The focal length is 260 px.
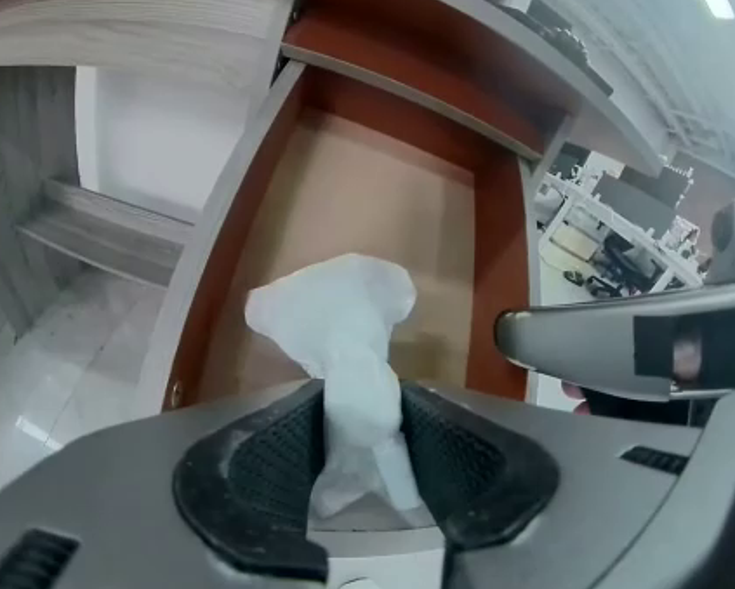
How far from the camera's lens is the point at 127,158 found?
0.295 meters

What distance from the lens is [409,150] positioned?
20.7 cm

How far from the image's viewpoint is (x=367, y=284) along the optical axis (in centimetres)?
12.7

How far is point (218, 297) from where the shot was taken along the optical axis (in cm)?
12.8

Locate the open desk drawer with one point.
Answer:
[370, 188]

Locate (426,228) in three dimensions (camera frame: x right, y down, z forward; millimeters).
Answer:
(47, -51, 198)

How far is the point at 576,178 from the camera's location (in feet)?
6.597

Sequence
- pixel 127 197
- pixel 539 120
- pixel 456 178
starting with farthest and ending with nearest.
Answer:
pixel 127 197 > pixel 456 178 > pixel 539 120

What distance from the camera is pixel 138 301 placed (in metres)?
0.578

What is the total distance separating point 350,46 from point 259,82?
0.061 m

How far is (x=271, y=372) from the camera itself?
0.501ft

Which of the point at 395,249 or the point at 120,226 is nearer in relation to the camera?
the point at 395,249

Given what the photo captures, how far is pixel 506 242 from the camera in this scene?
0.177 metres

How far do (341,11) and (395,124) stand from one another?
10.0cm

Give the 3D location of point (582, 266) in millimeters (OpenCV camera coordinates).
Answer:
(2275, -212, 2311)

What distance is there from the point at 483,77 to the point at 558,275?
2809mm

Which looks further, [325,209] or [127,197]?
[127,197]

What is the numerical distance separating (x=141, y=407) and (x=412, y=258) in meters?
0.178
